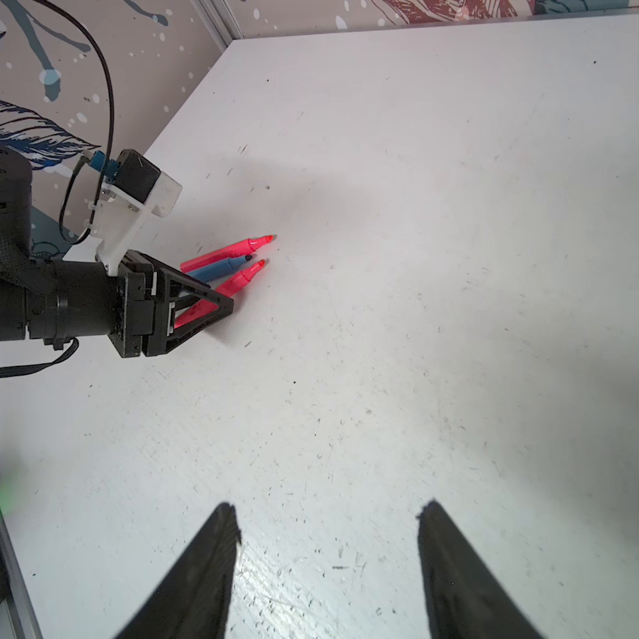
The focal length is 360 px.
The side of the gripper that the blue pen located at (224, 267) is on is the left.
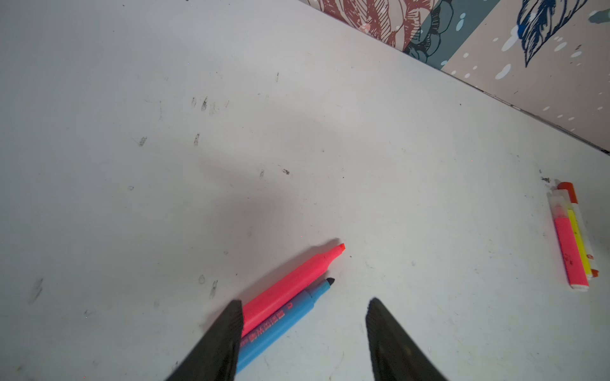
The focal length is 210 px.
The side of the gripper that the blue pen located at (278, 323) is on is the left.
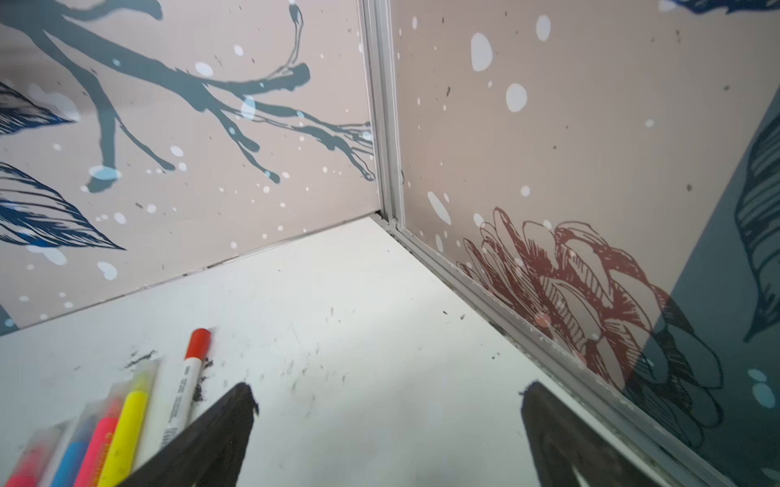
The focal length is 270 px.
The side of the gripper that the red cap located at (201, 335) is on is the left.
